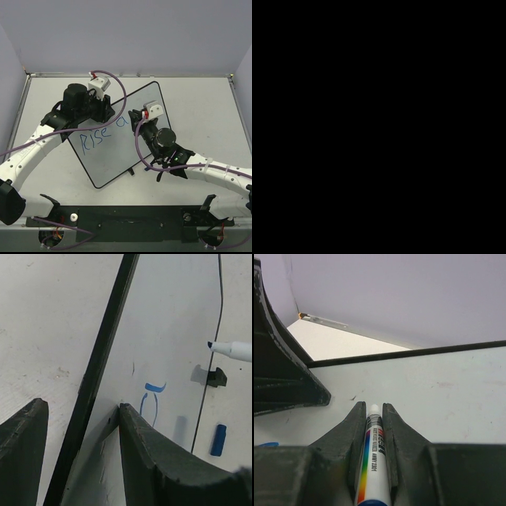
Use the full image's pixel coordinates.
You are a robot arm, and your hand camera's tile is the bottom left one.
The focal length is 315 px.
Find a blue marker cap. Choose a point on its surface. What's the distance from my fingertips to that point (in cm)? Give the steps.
Where the fingertips would meet: pixel (81, 408), depth ≈ 14.9 cm
Blue marker cap: pixel (218, 440), depth ≈ 40.4 cm
Ahead = object depth − fingertip depth = 40.4 − 14.9 = 25.5 cm
Right of the fingertips ≈ 16.7 cm
Down from the fingertips ≈ 7.0 cm
Straight-line distance = √(ahead² + right² + down²) = √(25.5² + 16.7² + 7.0²) = 31.3 cm
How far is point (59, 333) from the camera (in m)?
0.407
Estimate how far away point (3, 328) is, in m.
0.396
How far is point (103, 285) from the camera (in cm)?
43.2
